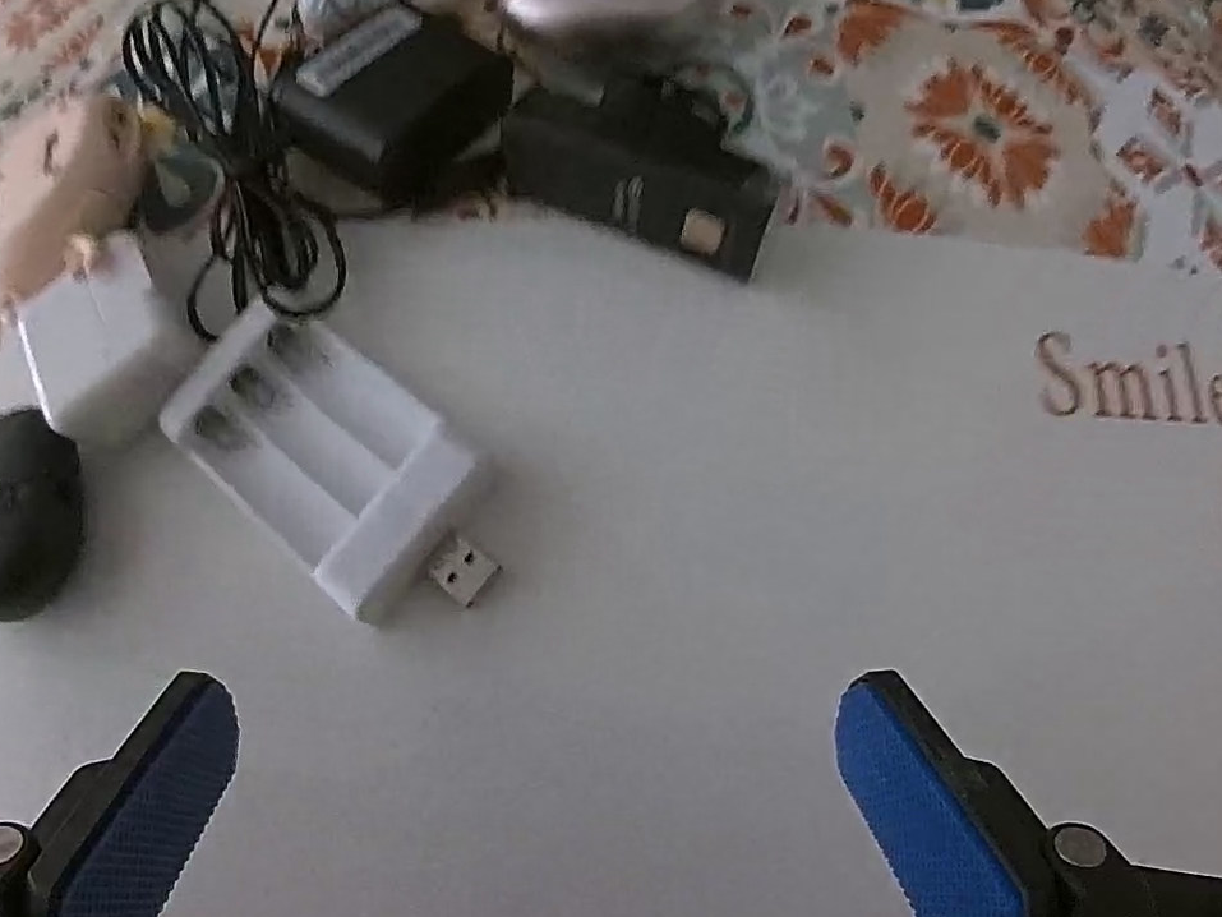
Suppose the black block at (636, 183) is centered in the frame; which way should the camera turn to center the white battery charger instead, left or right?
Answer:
left
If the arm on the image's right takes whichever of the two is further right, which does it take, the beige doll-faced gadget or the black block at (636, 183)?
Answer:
the black block
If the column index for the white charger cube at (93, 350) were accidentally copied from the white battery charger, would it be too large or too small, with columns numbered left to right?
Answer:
too large
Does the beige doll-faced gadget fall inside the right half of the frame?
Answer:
no
